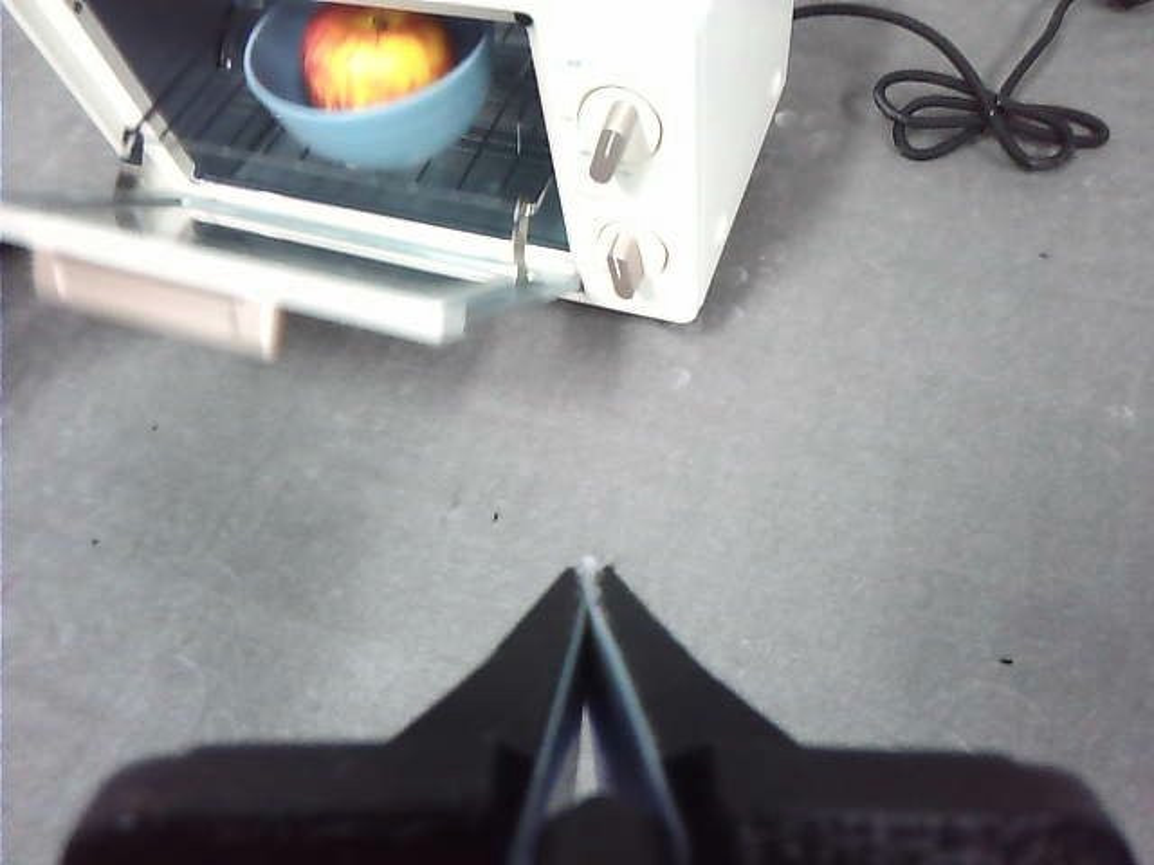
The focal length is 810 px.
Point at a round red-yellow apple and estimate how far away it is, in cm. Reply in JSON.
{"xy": [374, 51], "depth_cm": 38.2}
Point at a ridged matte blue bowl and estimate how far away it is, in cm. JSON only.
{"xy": [370, 118], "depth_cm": 37.4}
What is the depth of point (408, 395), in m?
0.468
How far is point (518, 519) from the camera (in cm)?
42.0
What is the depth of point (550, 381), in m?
0.463
